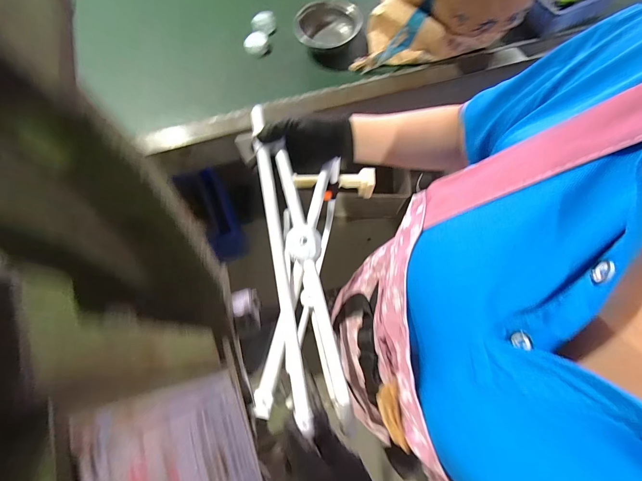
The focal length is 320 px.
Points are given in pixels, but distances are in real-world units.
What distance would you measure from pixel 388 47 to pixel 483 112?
0.476 m

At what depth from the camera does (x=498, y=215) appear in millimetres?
198

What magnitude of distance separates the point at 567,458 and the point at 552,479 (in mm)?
14

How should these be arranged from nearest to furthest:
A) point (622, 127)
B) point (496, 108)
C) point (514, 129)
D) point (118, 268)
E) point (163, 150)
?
1. point (118, 268)
2. point (622, 127)
3. point (514, 129)
4. point (496, 108)
5. point (163, 150)

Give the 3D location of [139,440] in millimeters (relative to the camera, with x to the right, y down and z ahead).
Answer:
(-44, 48, 76)

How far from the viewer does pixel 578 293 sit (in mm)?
157

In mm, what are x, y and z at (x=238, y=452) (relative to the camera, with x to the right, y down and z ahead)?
(-35, 91, 135)

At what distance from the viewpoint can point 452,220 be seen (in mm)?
221

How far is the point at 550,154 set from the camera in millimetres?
188

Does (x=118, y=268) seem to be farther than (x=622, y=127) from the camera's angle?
No

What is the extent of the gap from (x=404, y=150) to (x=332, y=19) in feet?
1.763

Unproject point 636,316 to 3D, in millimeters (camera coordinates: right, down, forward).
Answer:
(147, 35, 147)

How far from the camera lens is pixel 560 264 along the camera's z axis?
0.167m

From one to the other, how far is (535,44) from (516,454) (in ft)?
2.883

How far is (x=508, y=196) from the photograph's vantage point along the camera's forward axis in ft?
0.647

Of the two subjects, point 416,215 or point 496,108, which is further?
point 496,108

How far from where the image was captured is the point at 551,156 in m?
0.186

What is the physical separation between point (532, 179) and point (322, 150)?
340 millimetres

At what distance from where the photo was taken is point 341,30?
0.773 m

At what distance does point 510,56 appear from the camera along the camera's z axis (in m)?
0.710

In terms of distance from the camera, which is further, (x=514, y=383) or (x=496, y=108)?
(x=496, y=108)

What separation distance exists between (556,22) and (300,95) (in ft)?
1.939

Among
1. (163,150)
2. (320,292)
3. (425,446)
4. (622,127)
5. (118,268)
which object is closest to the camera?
(118,268)
